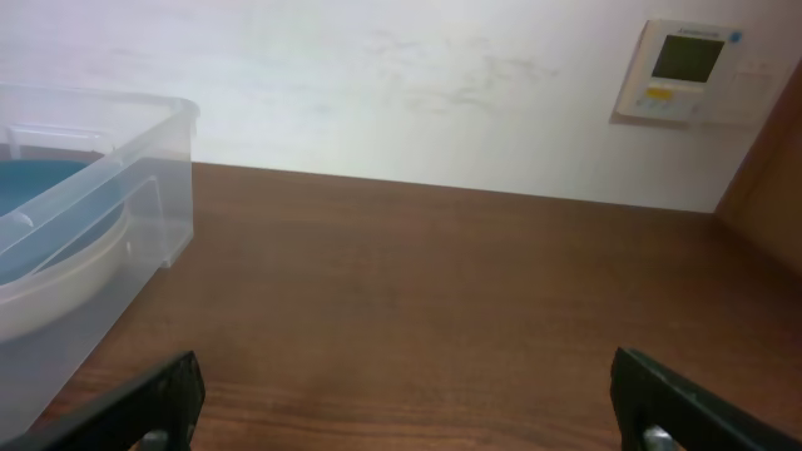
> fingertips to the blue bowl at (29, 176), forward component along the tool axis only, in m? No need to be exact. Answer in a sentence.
The blue bowl at (29, 176) lies ahead of the gripper tips, along the gripper axis, by 0.28m.
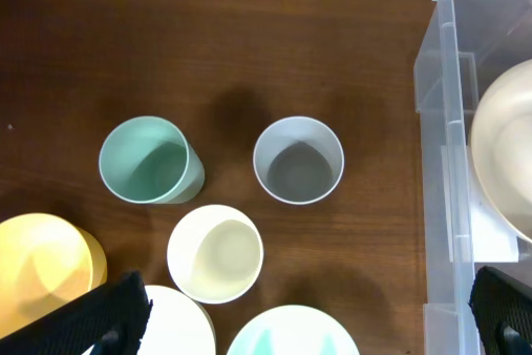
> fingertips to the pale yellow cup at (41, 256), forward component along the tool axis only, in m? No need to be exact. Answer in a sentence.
The pale yellow cup at (41, 256) lies ahead of the gripper tips, along the gripper axis, by 0.20m.
